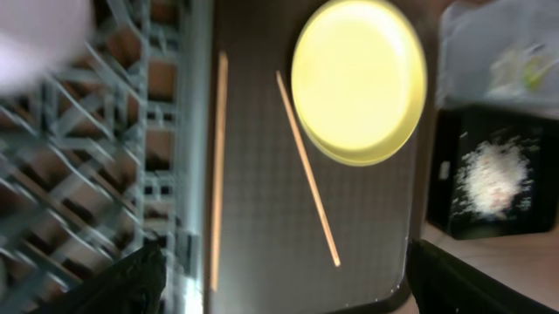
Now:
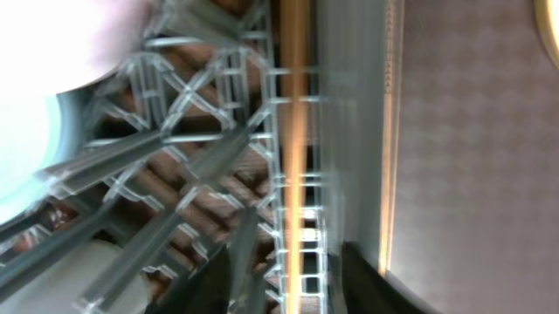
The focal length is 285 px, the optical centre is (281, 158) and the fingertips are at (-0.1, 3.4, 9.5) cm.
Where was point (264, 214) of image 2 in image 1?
[127, 205]
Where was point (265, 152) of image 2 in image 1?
[135, 158]
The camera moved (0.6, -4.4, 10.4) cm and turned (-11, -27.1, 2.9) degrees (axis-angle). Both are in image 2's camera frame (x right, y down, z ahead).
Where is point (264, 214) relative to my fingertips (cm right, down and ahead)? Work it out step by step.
In image 1: (127, 205)
Lens distortion: small
Without the rotation = (127, 205) rotated by (11, 27.1, -2.9) degrees = (277, 150)
Shift in y = 150 - 214 = -64 px
Pixels from centre = 150 - 158 = -8 px
Depth = (focal length · move down - pixels from centre · move ahead) / shift = (285 · (-4.4) - (-8) · 10.4) / (-64) = (-1254 - (-83.2)) / (-64) = -1170.8 / (-64) = 18.3 cm
Right of the camera = (x - centre x) · depth / focal length = (264 - 281) · 18.3 / 285 = -1.1 cm
Down from the camera = (y - centre y) · depth / focal length = (214 - 158) · 18.3 / 285 = 3.6 cm
From the fingertips = (right, down, depth) - fingertips = (-1.1, 3.6, 18.3) - (-0.1, 3.4, 9.5) = (-1.0, 0.2, 8.8) cm
Between the fingers? no
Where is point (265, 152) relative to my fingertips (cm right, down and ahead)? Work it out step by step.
In image 1: (135, 158)
Lens distortion: small
Without the rotation = (135, 158) rotated by (11, 27.1, -2.9) degrees = (279, 108)
Shift in y = 108 - 152 = -44 px
Pixels from centre = 108 - 158 = -50 px
Depth = (focal length · move down - pixels from centre · move ahead) / shift = (285 · (-4.4) - (-50) · 10.4) / (-44) = (-1254 - (-520)) / (-44) = -734 / (-44) = 16.7 cm
Right of the camera = (x - centre x) · depth / focal length = (265 - 281) · 16.7 / 285 = -0.9 cm
Down from the camera = (y - centre y) · depth / focal length = (152 - 158) · 16.7 / 285 = -0.4 cm
From the fingertips = (right, down, depth) - fingertips = (-0.9, -0.4, 16.7) - (-0.1, 3.4, 9.5) = (-0.8, -3.8, 7.2) cm
Between the fingers? no
